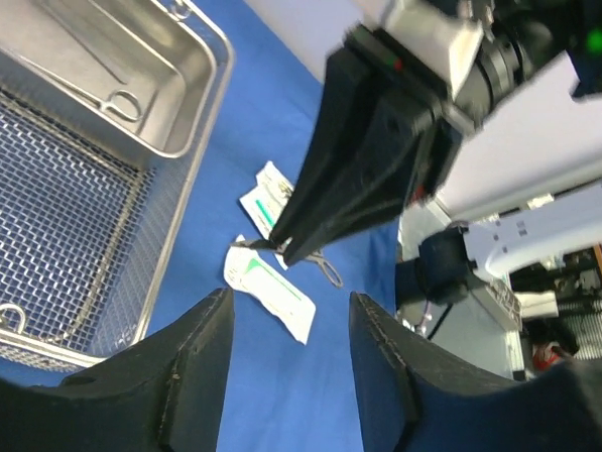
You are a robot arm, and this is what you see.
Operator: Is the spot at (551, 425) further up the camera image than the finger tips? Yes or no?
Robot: No.
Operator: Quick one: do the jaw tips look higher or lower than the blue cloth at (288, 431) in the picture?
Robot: Higher.
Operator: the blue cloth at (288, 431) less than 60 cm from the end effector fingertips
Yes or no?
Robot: Yes.
